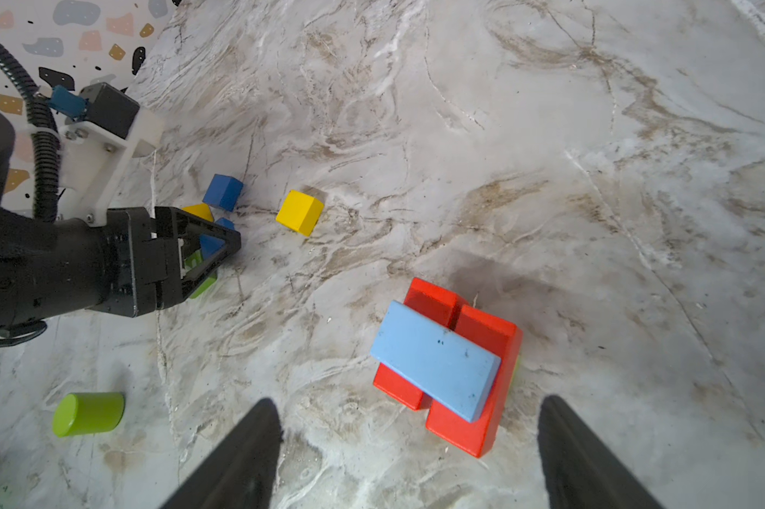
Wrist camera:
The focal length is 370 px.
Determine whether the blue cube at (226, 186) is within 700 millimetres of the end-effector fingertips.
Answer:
Yes.
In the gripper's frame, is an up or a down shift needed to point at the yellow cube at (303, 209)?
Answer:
You'd move down.
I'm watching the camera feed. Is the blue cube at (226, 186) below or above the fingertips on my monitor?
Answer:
In the shot, the blue cube at (226, 186) is above the fingertips.
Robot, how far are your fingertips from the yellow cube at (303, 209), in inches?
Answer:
Looks like 9.4 inches.
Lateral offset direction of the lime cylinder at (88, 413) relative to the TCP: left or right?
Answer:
Left!
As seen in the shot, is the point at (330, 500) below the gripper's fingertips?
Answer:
Yes.
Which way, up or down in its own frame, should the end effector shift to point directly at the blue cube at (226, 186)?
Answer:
It's down in the gripper's frame.
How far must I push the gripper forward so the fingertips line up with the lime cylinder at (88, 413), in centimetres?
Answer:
It's 14.1 centimetres.
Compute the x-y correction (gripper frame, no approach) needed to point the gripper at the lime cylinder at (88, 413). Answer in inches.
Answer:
It's 10.4 inches left and 7.5 inches down.
